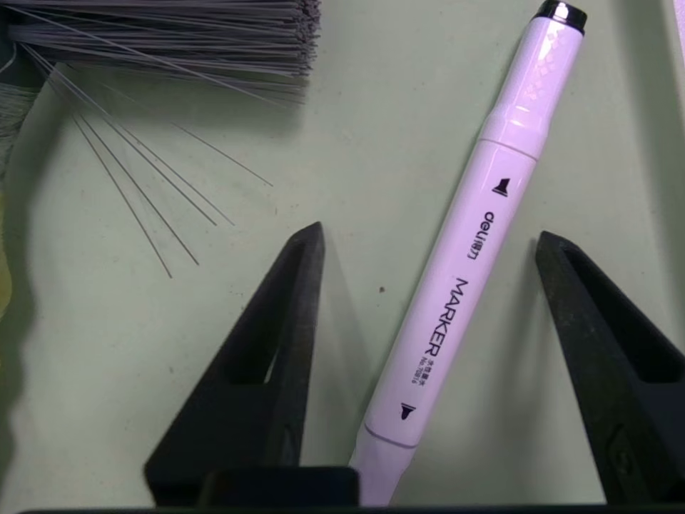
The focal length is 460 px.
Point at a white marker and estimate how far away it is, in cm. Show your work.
Position in the image: (514, 130)
Endpoints: (437, 243), (491, 265)
Span in pixels = √((491 - 437)² + (265 - 243)²) = 58 px
Real span ≈ 1.5 cm
Depth = focal length × real span / span in pixels = 460 × 1.5 / 58 = 11.9 cm
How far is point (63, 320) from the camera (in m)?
0.131
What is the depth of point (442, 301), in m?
0.114
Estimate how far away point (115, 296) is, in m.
0.130
